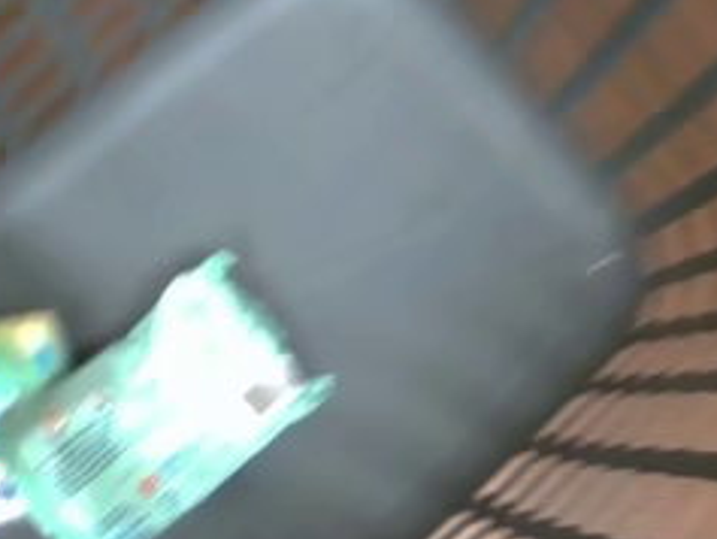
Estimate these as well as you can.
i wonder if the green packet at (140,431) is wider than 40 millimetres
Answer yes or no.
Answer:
Yes
